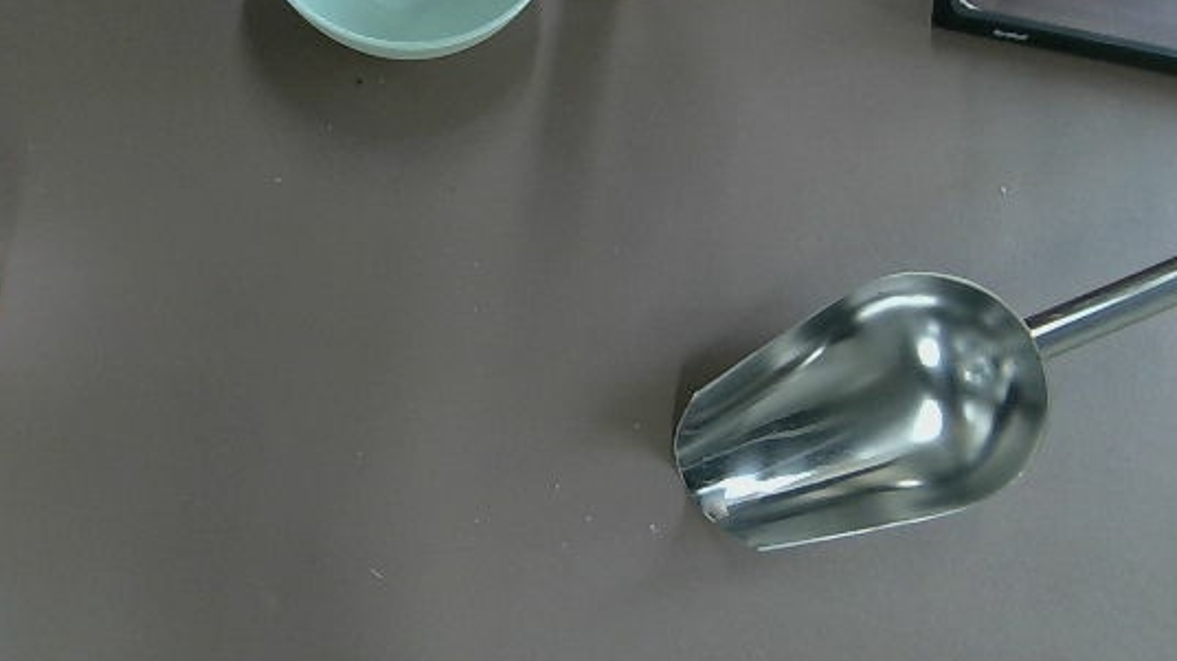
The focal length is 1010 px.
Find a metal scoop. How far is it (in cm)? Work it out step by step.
Location: (892, 411)
Edge pixels: (883, 276), (991, 492)
Size in the image = √((991 - 883)² + (492 - 276)²) = 241 px
Real size ≈ 9.6 cm
Depth = focal length · real size / size in the image = 1010 · 9.6 / 241 = 40.2 cm
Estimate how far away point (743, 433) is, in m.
0.42
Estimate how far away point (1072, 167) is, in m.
0.47
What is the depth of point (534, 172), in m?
0.46
